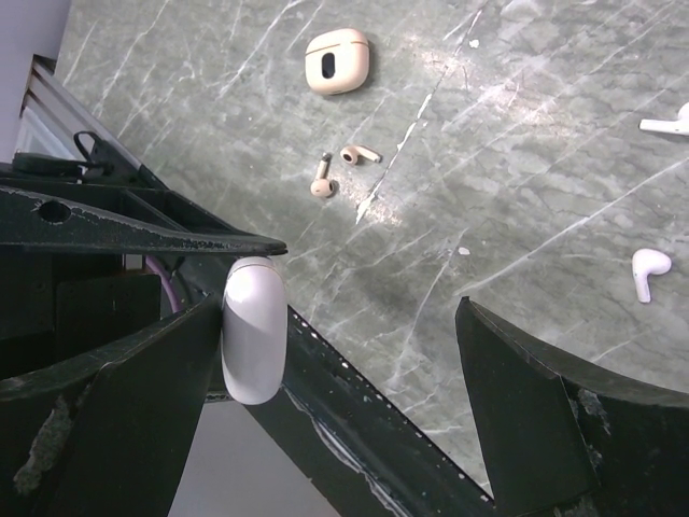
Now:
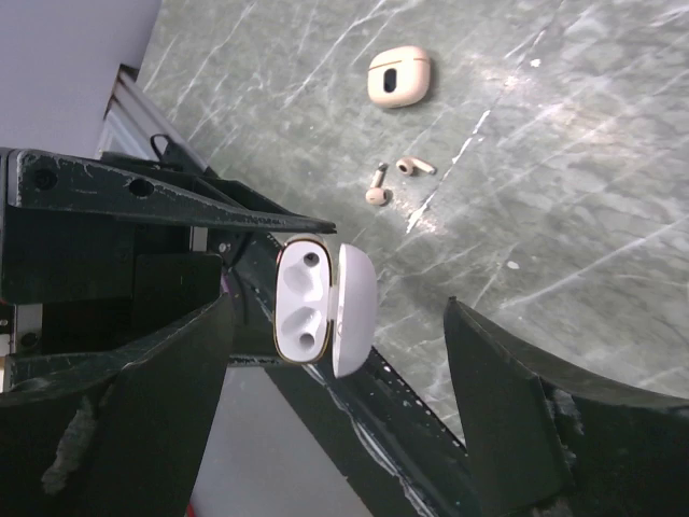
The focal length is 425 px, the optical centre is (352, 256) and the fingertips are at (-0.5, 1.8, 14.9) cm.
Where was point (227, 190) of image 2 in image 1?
[161, 204]
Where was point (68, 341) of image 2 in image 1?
out of view
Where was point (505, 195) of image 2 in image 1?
[452, 180]
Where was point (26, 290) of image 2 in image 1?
out of view
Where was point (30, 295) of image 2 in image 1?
out of view
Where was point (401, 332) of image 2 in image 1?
[356, 326]
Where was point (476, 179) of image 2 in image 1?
[422, 165]
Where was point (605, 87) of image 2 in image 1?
[543, 67]
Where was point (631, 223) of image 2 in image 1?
[575, 202]
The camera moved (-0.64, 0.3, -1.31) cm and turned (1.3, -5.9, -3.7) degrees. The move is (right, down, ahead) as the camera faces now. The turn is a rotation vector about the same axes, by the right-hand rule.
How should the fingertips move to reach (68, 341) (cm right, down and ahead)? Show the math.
In image 1: out of view, so can't triangulate
Depth ≈ 19.0 cm
Right of the camera ≈ -12.9 cm
Down from the camera ≈ 3.9 cm
From the fingertips = (right, down, depth) − fingertips = (-12.9, 3.9, 19.0) − (-0.5, 1.8, 14.9) = (-12.4, 2.1, 4.1) cm
Between the fingers? no
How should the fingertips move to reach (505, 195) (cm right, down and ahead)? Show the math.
In image 1: (452, 180)
Lens distortion: small
Without the rotation = (452, 180) rotated by (-1.3, 5.9, 3.7) degrees = (504, 196)
Shift in x = 504 − 505 = -1 px, too small to triangulate
Depth ≈ 30.8 cm
Right of the camera = (x − centre x) × depth / focal length = (505 − 352) × 30.8 / 425 = 11.1 cm
Down from the camera = (y − centre y) × depth / focal length = (195 − 256) × 30.8 / 425 = -4.4 cm
From the fingertips = (right, down, depth) − fingertips = (11.1, -4.4, 30.8) − (-0.5, 1.8, 14.9) = (11.6, -6.2, 15.9) cm
Between the fingers? no
